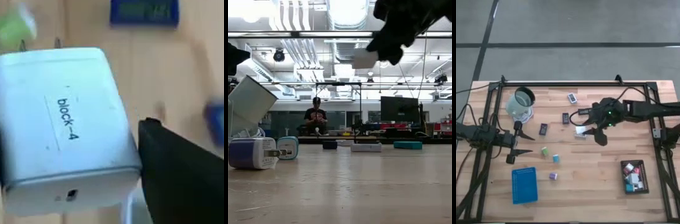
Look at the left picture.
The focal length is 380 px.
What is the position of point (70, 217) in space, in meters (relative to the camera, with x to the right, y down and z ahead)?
(-0.032, 0.077, 0.284)

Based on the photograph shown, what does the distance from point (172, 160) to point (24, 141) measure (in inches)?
1.47

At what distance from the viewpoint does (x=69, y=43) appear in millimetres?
350

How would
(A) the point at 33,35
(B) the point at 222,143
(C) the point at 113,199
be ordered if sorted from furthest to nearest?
1. (A) the point at 33,35
2. (B) the point at 222,143
3. (C) the point at 113,199

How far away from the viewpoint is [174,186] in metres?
0.087

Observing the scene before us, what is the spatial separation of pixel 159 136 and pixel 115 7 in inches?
10.88

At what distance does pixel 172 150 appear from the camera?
0.293 feet

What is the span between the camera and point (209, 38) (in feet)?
1.165

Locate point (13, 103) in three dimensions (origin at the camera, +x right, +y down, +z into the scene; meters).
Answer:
(-0.027, -0.002, 0.103)

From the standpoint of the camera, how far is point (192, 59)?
1.133ft

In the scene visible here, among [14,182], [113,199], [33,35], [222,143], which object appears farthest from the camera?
[33,35]

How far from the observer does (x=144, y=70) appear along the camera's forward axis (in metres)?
0.340

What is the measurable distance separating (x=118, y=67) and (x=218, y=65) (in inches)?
3.32

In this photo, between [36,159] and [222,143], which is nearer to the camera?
[36,159]

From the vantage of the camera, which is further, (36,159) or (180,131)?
(180,131)

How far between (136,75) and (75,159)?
24.4 cm

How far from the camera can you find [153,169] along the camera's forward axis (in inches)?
3.80

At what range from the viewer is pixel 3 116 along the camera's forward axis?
102mm

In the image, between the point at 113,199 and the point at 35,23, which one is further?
the point at 35,23

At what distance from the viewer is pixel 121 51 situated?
34.8 cm

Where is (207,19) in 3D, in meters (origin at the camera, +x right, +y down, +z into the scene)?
(0.086, -0.087, 0.365)

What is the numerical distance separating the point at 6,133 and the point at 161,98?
23.9 centimetres

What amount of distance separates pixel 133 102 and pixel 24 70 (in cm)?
22.1
